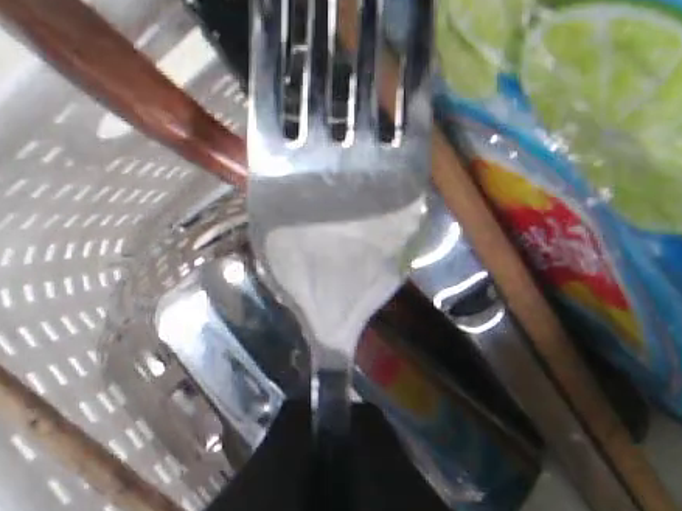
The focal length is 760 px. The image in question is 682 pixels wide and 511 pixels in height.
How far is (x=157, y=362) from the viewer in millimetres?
143

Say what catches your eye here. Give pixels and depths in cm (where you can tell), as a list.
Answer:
- reddish-brown wooden spoon (75, 48): 9.5 cm
- blue chip bag (619, 159)
- steel fork (333, 221)

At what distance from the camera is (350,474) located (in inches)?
3.68

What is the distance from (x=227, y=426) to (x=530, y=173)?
0.072 meters

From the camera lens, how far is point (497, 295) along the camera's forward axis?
0.138m

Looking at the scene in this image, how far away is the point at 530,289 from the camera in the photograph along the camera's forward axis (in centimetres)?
13.5

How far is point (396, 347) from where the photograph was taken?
0.148 meters

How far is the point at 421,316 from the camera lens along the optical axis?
151 mm

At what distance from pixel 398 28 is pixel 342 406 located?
5.3 cm

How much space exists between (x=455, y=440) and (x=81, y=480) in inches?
2.77

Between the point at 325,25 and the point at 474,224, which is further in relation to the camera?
the point at 474,224

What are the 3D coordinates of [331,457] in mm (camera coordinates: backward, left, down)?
(-105, 1, 28)

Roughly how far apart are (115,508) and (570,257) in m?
0.088

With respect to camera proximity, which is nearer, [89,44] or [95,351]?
[89,44]

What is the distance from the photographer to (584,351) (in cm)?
15.1

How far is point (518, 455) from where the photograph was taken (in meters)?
0.154

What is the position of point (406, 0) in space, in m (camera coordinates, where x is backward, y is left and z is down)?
(-0.095, -0.008, -0.031)

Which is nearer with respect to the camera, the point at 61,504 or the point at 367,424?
the point at 367,424
